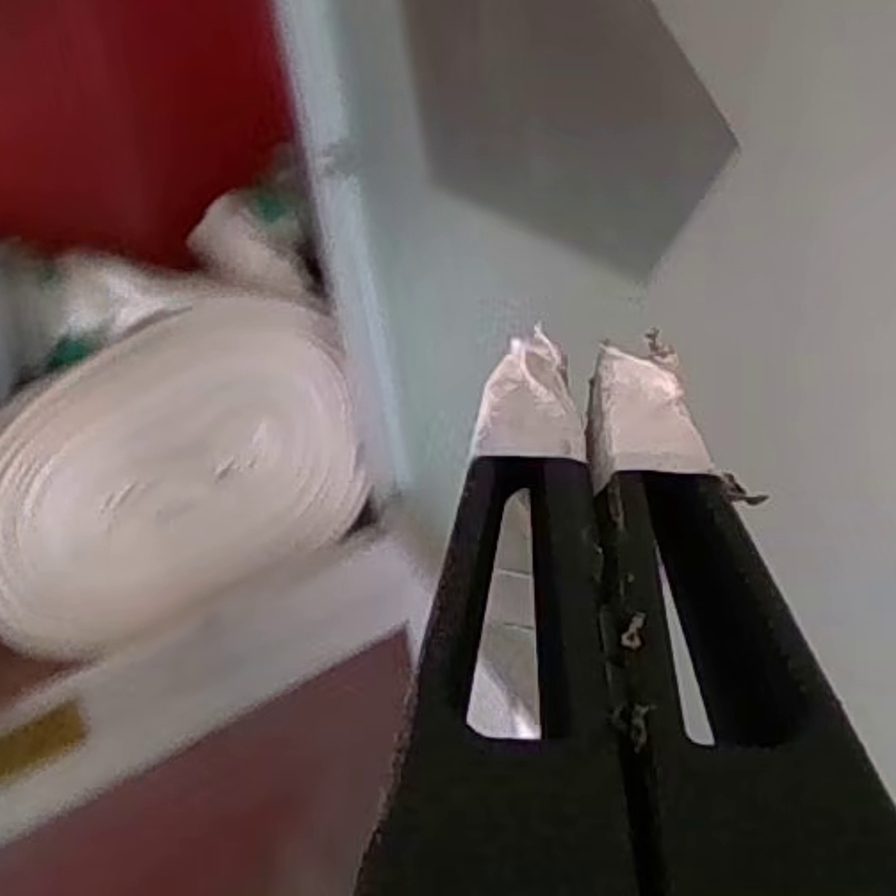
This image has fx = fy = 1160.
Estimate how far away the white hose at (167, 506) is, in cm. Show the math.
Physical span: about 17.1 cm
Edge pixels: (94, 357), (211, 594)
Span in the image = sqrt((211 - 94)^2 + (594 - 357)^2) = 264 px
Depth = focal length * physical span / span in the image = 1160 * 17.1 / 264 = 75.1 cm
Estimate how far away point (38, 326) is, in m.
0.661
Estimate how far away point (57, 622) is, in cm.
69.1
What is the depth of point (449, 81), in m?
0.537
